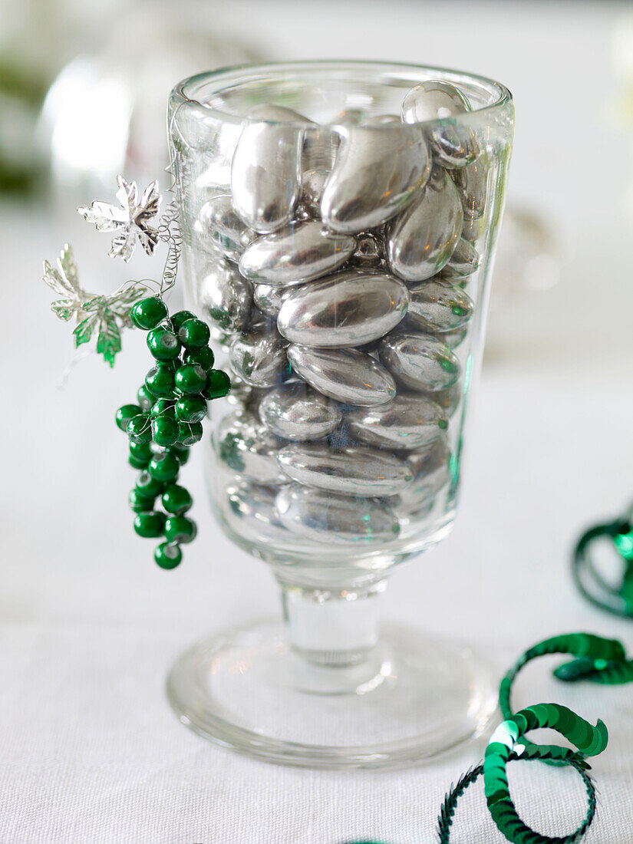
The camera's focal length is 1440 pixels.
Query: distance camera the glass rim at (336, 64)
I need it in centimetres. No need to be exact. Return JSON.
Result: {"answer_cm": 32}
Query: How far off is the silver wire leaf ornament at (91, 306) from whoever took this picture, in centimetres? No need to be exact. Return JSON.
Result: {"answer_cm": 29}
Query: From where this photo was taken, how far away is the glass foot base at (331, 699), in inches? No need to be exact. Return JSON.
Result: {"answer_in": 13}
